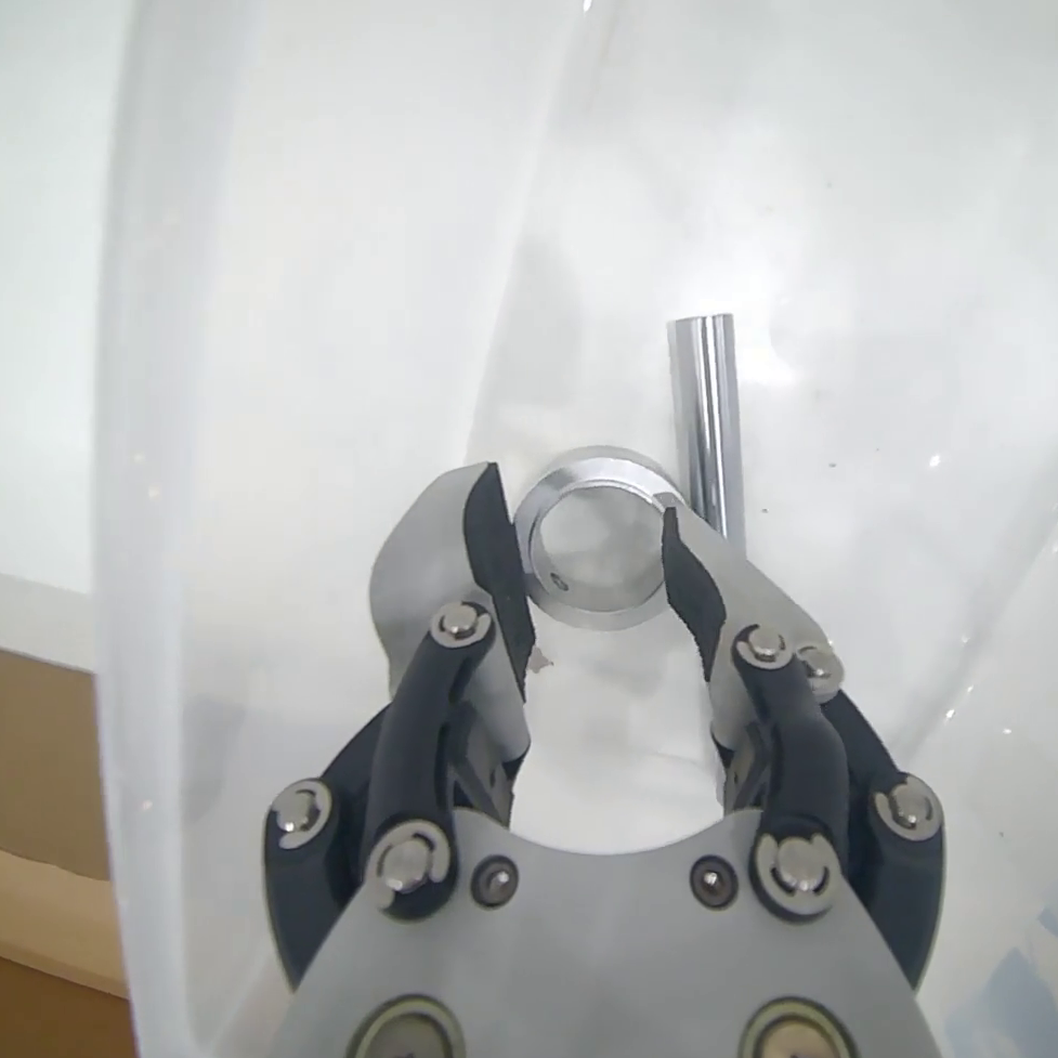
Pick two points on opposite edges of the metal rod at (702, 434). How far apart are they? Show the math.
True size: about 1.6 cm
Edge pixels: (676, 436), (738, 432)
Size in the image = sqrt((738 - 676)^2 + (436 - 432)^2) = 62 px
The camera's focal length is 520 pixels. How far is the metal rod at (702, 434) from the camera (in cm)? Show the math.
Depth = focal length * true size / size in the image = 520 * 1.6 / 62 = 13.4 cm
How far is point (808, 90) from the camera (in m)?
0.11
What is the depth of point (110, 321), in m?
0.13
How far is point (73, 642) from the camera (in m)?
0.16
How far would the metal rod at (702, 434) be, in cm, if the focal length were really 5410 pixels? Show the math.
Depth = focal length * true size / size in the image = 5410 * 1.6 / 62 = 139.6 cm
